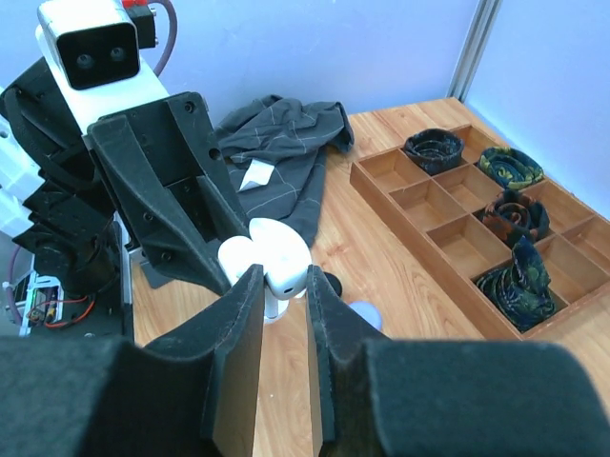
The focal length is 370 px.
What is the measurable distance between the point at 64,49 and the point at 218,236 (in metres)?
0.136

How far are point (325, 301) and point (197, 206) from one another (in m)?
0.173

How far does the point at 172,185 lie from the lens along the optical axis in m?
0.242

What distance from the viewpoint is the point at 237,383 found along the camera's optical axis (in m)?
0.072

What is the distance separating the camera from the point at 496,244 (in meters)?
0.500

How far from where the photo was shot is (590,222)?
21.15 inches

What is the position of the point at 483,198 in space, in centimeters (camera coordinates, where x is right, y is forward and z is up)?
(29.4, 59.8, 4.5)

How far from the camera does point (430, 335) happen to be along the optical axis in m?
0.456

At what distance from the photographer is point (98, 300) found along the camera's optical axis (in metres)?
0.466

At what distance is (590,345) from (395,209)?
292 mm

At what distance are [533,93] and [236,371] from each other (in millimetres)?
803

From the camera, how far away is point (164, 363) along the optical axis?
1.67 inches

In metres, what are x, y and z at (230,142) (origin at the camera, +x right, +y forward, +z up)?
(-0.118, 0.609, 0.137)

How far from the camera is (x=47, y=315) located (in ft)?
1.498

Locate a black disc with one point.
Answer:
[335,284]

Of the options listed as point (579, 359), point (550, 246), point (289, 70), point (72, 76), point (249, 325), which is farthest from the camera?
point (289, 70)

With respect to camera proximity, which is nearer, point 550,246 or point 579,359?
point 579,359

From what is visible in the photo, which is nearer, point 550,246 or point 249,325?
point 249,325
